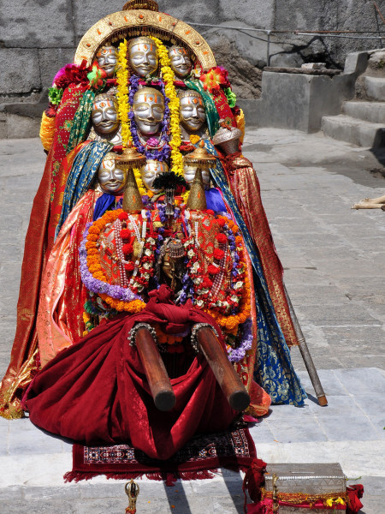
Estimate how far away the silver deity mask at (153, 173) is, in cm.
1003.7
